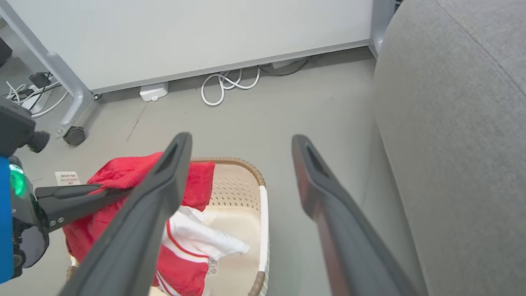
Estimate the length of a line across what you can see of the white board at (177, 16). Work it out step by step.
Real span ≈ 95.7 cm
Opposite edges: (20, 16), (370, 16)
Apparent span = 370 - 20 = 350 px
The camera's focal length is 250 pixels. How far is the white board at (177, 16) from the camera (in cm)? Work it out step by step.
Distance = focal length · real span / apparent span = 250 · 95.7 / 350 = 68.4 cm
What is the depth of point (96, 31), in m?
0.71
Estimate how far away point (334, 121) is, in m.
0.63
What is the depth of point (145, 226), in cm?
6.8
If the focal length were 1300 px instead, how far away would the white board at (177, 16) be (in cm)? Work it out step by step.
Distance = focal length · real span / apparent span = 1300 · 95.7 / 350 = 355.5 cm
